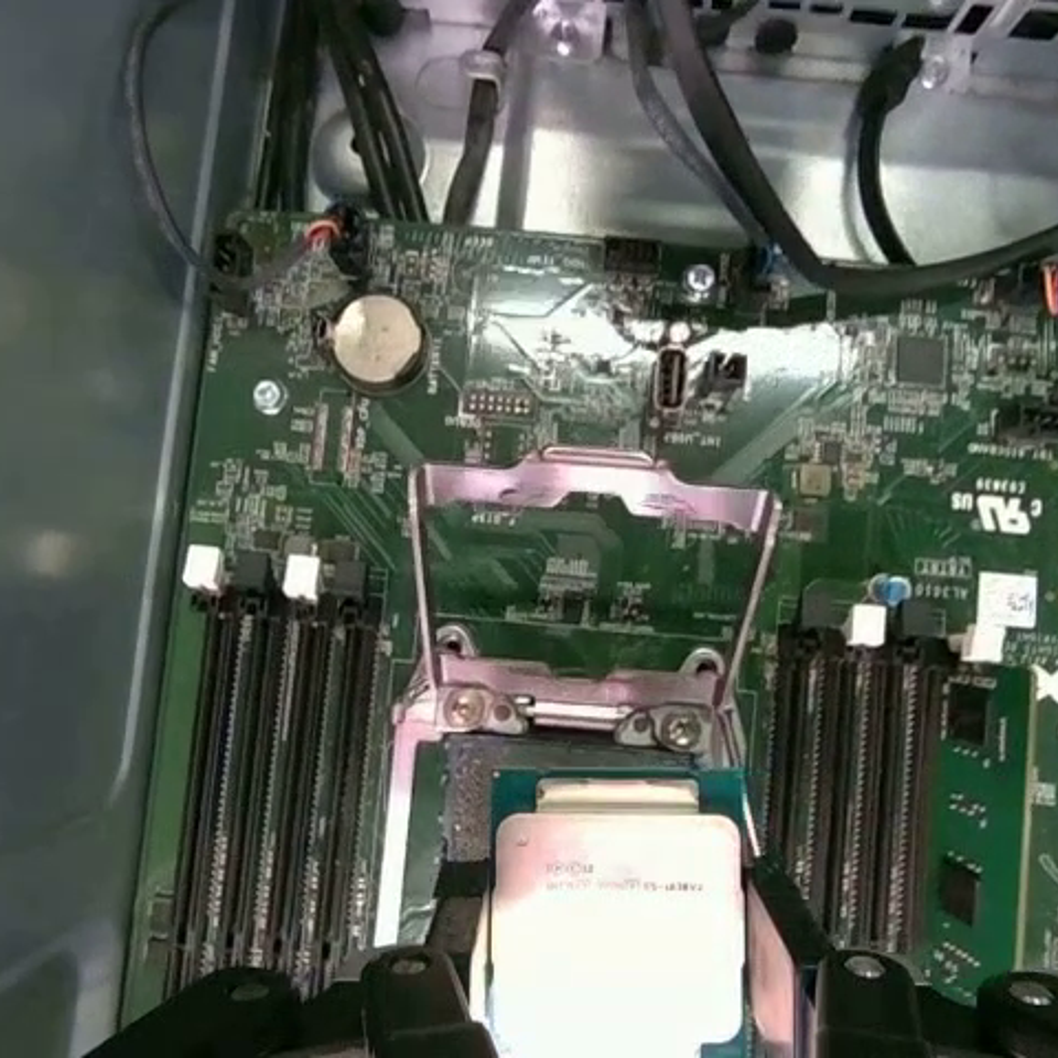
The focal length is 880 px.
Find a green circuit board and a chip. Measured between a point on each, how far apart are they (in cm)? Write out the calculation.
Green circuit board: at (959, 452), depth ≈ 19.7 cm
Chip: at (959, 882), depth ≈ 17.1 cm
Offset in the image plane ≈ 8.8 cm
Depth offset = 19.7 - 17.1 = 2.6 cm
Total distance = sqrt(offset in the image plane^2 + depth offset^2) = sqrt(8.8^2 + 2.6^2) = 9.2 cm
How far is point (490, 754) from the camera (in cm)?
18.5
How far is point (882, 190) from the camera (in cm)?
21.6
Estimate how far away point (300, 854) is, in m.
0.187
